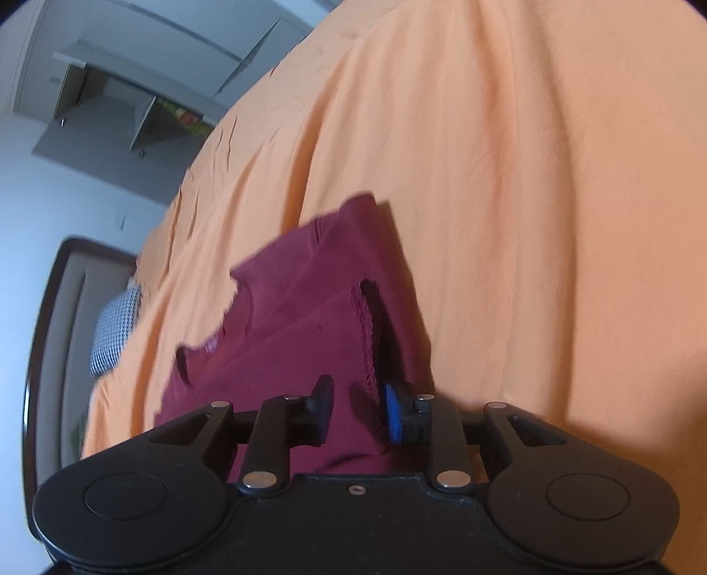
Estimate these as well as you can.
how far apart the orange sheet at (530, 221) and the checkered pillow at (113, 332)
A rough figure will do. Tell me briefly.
My estimate is 177 cm.
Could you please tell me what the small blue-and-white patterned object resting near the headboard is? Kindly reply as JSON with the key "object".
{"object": "pillow"}
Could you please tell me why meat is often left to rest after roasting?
Resting lets the meat hold on to more of its juices when it is sliced.
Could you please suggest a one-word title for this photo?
Bedroom
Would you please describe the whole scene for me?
A black two-fingered gripper is positioned over a folded maroon garment or cloth lying on a bed with a peach-orange sheet. The view is tilted, with a padded headboard and a small patterned pillow at the left. Pale cabinets, one with an open compartment, are visible in the background.
